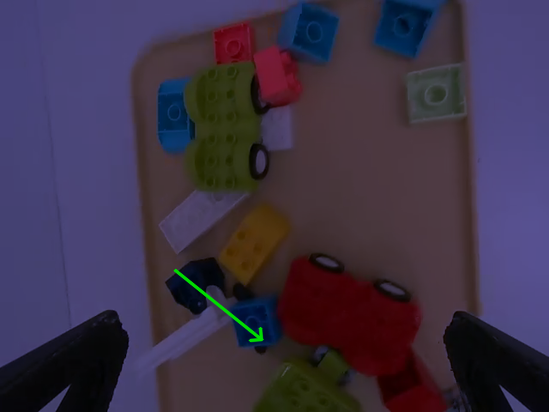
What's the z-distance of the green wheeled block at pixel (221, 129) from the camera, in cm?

25.2

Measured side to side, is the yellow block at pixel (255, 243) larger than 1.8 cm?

Yes.

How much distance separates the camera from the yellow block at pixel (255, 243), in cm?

25.4

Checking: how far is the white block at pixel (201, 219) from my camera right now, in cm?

27.8

